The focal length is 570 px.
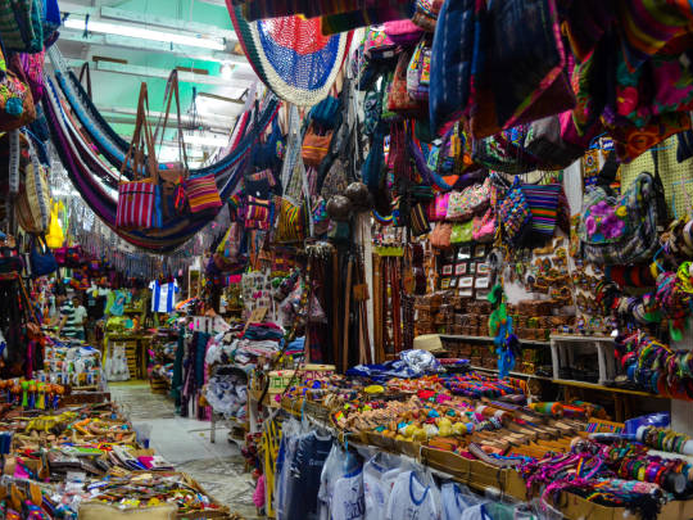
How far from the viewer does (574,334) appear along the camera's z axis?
520 centimetres

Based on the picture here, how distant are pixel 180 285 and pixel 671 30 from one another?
45.5 ft

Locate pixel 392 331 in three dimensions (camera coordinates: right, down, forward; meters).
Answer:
(0.36, 0.57, 4.51)

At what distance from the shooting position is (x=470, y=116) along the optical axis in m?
1.39

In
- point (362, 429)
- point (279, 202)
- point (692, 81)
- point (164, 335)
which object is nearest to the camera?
point (692, 81)

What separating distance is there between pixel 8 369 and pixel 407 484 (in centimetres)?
347

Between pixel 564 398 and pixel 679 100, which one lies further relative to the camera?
pixel 564 398

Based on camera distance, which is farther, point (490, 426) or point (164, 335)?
point (164, 335)

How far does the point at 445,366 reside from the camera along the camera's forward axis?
4203mm

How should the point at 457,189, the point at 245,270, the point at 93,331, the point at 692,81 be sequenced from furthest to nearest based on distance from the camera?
the point at 93,331 > the point at 245,270 > the point at 457,189 > the point at 692,81

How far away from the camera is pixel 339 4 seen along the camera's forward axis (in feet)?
4.72

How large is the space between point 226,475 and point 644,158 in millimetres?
4475

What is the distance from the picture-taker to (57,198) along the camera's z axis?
19.1 feet

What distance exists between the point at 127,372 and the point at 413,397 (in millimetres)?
12073

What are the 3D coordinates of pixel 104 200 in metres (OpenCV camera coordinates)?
(-1.83, -0.45, 4.23)

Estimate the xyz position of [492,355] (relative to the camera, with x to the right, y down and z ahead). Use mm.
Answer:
(1636, 1068, 6423)

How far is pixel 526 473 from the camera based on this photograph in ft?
6.46

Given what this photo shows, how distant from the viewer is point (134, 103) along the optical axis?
9.55 m

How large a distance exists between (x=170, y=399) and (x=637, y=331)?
355 inches

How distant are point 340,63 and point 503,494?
204 cm

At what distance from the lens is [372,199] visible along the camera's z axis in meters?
4.12

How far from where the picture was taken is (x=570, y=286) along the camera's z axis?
223 inches

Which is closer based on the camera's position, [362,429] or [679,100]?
[679,100]
